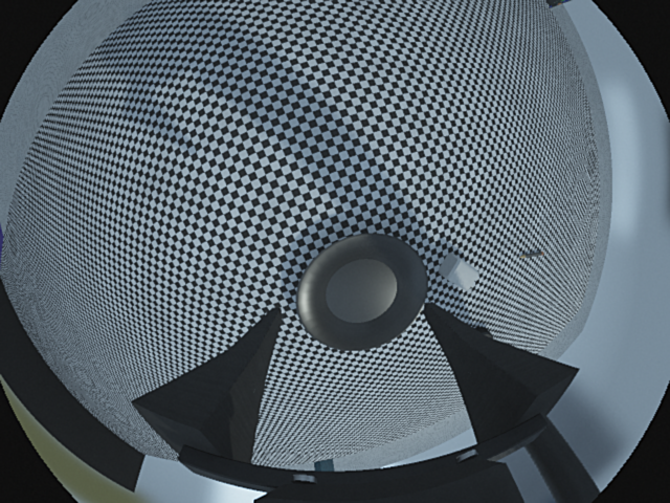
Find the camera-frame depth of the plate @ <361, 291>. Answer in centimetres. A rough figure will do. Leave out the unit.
25

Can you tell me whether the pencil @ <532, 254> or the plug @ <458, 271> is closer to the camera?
plug

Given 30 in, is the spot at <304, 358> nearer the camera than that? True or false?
True.

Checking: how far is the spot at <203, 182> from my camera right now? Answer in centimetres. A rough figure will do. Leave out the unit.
19

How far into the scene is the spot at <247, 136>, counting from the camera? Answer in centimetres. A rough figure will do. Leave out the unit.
18

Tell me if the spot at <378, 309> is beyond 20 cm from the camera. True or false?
True.

